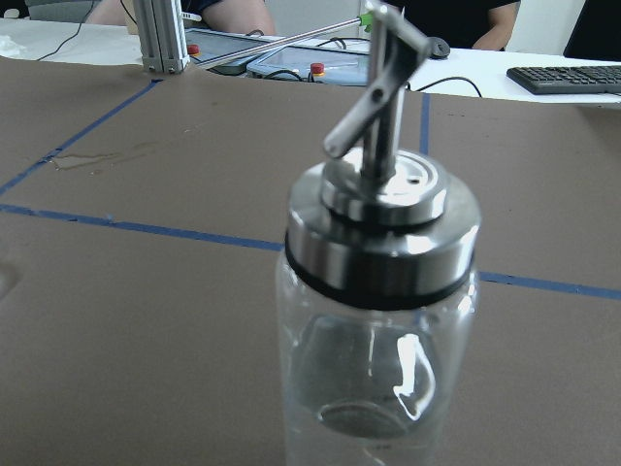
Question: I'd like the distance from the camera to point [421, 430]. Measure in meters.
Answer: About 0.14 m from the camera.

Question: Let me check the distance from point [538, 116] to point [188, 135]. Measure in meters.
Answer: My estimate is 0.46 m.

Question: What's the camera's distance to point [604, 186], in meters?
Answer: Point [604, 186] sits about 0.46 m away.

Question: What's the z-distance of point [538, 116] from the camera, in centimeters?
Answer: I'd say 60 cm.

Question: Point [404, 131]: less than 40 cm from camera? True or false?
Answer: False

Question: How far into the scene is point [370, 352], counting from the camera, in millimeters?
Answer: It's about 116 mm away.

